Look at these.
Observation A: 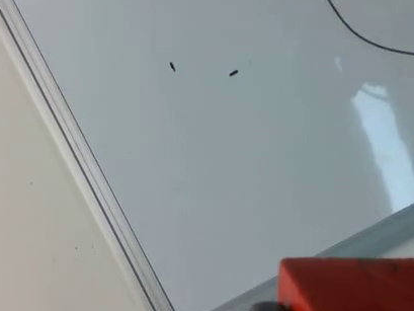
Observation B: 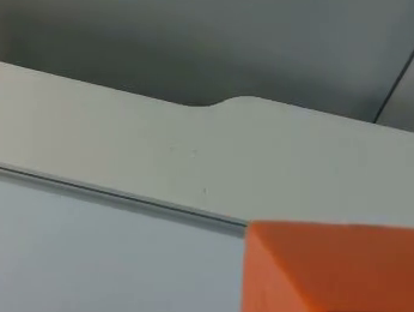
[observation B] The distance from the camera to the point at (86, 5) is 0.66 meters.
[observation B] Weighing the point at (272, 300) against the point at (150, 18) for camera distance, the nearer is the point at (272, 300).
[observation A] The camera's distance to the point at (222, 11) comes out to 0.39 meters.
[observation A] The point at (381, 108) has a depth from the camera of 0.39 meters.
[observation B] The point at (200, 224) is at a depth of 0.58 meters.
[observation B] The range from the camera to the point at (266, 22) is 0.65 meters.
